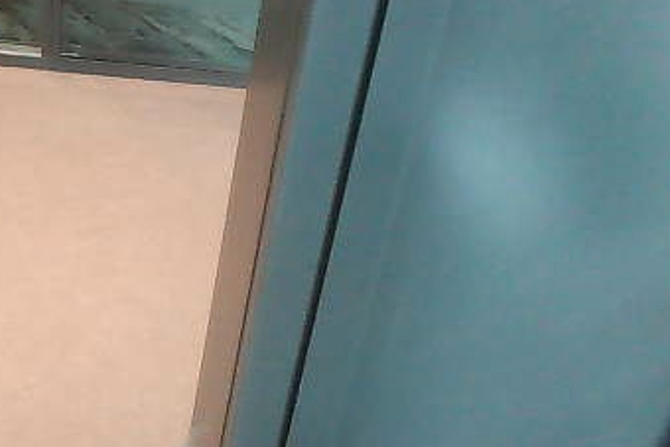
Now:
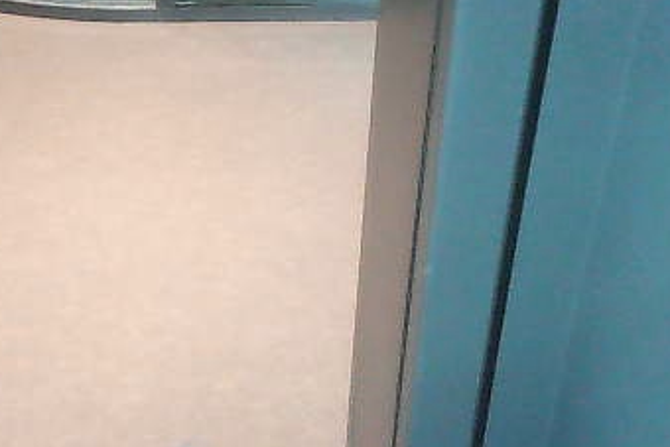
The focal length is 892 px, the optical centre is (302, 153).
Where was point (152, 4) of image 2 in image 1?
[38, 52]
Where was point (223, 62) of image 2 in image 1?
[103, 114]
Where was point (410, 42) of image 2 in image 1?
[220, 390]
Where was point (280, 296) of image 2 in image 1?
[136, 362]
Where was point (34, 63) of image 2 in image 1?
out of view
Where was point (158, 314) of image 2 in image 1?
[19, 374]
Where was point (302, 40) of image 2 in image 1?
[181, 98]
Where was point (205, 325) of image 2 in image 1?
[63, 388]
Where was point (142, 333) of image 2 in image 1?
[2, 393]
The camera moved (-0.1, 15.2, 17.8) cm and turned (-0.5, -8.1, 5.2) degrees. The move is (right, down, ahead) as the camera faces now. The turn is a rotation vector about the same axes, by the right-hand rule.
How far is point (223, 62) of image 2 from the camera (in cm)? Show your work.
In image 1: (103, 114)
Lens distortion: small
Corrected for the turn = (103, 114) rotated by (0.5, 8.1, -5.2) degrees = (229, 119)
Shift in y = 119 − 62 = 57 px
Pixels from centre = 119 − 153 = -34 px
Depth = (focal length × move down − pixels from centre × move ahead) ÷ shift = (892 × 15.2 − (-34) × 17.8) ÷ 57 = (13558.4 − (-605.2)) ÷ 57 = 14163.6 ÷ 57 = 248.5 cm
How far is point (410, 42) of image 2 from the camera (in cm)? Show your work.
In image 1: (220, 390)
Lens distortion: small
Corrected for the turn = (220, 390) rotated by (0.5, 8.1, -5.2) degrees = (368, 382)
Shift in y = 382 − 42 = 340 px
Pixels from centre = 382 − 153 = 229 px
Depth = (focal length × move down − pixels from centre × move ahead) ÷ shift = (892 × 15.2 − 229 × 17.8) ÷ 340 = (13558.4 − 4076.2) ÷ 340 = 9482.2 ÷ 340 = 27.9 cm
